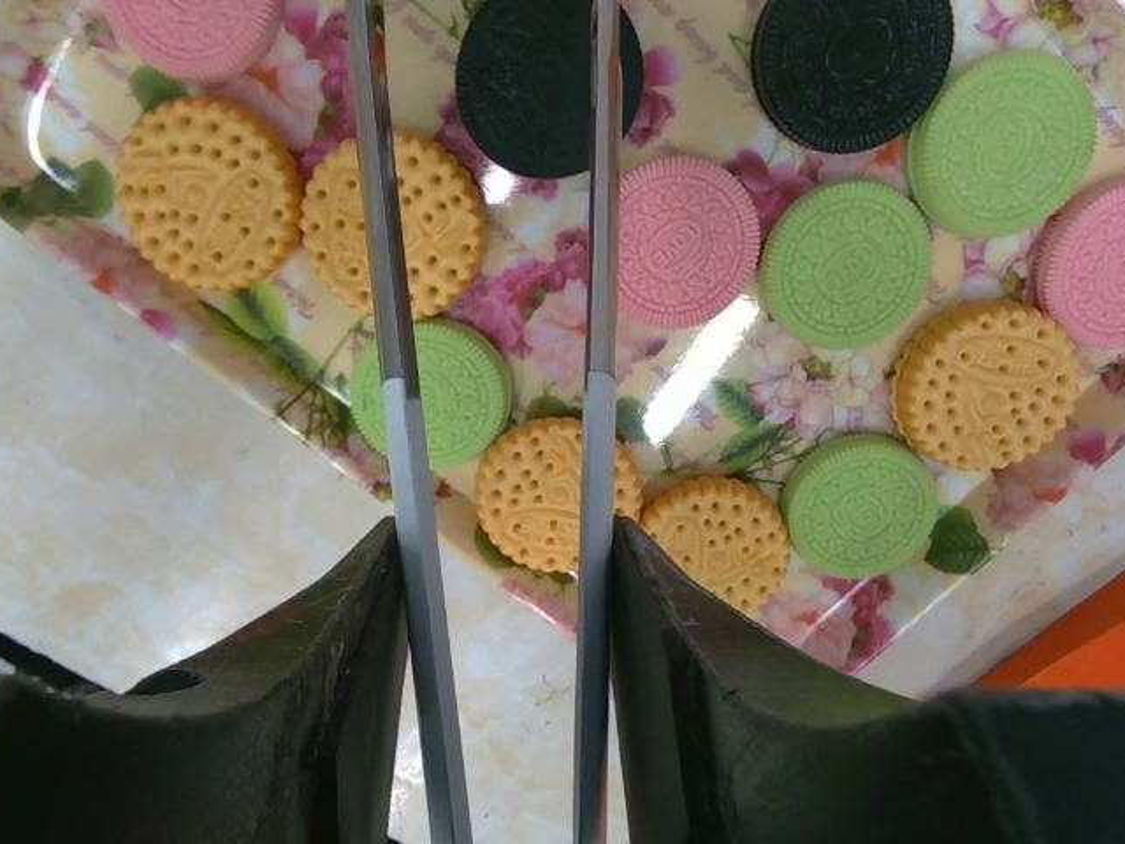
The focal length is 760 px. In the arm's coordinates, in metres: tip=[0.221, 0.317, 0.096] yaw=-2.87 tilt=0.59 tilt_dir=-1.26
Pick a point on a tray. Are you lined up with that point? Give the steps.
Tray: pixel (737, 396)
Where the gripper would land: (522, 435)
Gap right in the image ≈ 0.061 m
Gap up in the image ≈ 0.010 m
Image right, in the arm's axes = (cos(yaw), sin(yaw)) = (cos(-2.87), sin(-2.87)) = (-0.963, -0.268)
Image up, in the arm's axes = (-sin(yaw), cos(yaw)) = (0.268, -0.963)
Move = gap right * image right + gap up * image up = 0.061 * (-0.963, -0.268) + 0.010 * (0.268, -0.963) = (-0.056, -0.026) m
Goal = tip + move = (0.221, 0.317) + (-0.056, -0.026) = (0.165, 0.291) m
Distance to move = sqrt((-0.056)^2 + (-0.026)^2) = 0.062 m
Lined up (within 0.02 m)? 0.062 >= 0.02, so no
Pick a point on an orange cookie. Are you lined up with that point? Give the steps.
Orange cookie: pixel (529, 461)
Where the gripper would land: (522, 435)
Gap right in the image ≈ 0.002 m
Gap up in the image ≈ -0.007 m
Image right, in the arm's axes = (cos(yaw), sin(yaw)) = (cos(-2.87), sin(-2.87)) = (-0.963, -0.268)
Image up, in the arm's axes = (-sin(yaw), cos(yaw)) = (0.268, -0.963)
Move = gap right * image right + gap up * image up = 0.002 * (-0.963, -0.268) + (-0.007) * (0.268, -0.963) = (-0.004, 0.006) m
Goal = tip + move = (0.221, 0.317) + (-0.004, 0.006) = (0.217, 0.323) m
Distance to move = sqrt((-0.004)^2 + 0.006^2) = 0.007 m
Lined up (within 0.02 m)? 0.007 < 0.02, so yes
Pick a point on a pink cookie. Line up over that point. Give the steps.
Pink cookie: pixel (689, 224)
Where the gripper would land: (522, 435)
Gap right in the image ≈ 0.042 m
Gap up in the image ≈ 0.058 m
Image right, in the arm's axes = (cos(yaw), sin(yaw)) = (cos(-2.87), sin(-2.87)) = (-0.963, -0.268)
Image up, in the arm's axes = (-sin(yaw), cos(yaw)) = (0.268, -0.963)
Move = gap right * image right + gap up * image up = 0.042 * (-0.963, -0.268) + 0.058 * (0.268, -0.963) = (-0.025, -0.067) m
Goal = tip + move = (0.221, 0.317) + (-0.025, -0.067) = (0.196, 0.250) m
Distance to move = sqrt((-0.025)^2 + (-0.067)^2) = 0.072 m
Lined up before moving (within 0.02 m)? 0.072 >= 0.02, so no
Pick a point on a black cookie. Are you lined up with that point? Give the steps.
Black cookie: pixel (851, 57)
Where the gripper would land: (522, 435)
Gap right in the image ≈ 0.077 m
Gap up in the image ≈ 0.097 m
Image right, in the arm's axes = (cos(yaw), sin(yaw)) = (cos(-2.87), sin(-2.87)) = (-0.963, -0.268)
Image up, in the arm's axes = (-sin(yaw), cos(yaw)) = (0.268, -0.963)
Move = gap right * image right + gap up * image up = 0.077 * (-0.963, -0.268) + 0.097 * (0.268, -0.963) = (-0.048, -0.114) m
Goal = tip + move = (0.221, 0.317) + (-0.048, -0.114) = (0.173, 0.203) m
Distance to move = sqrt((-0.048)^2 + (-0.114)^2) = 0.124 m
Lined up (within 0.02 m)? 0.124 >= 0.02, so no
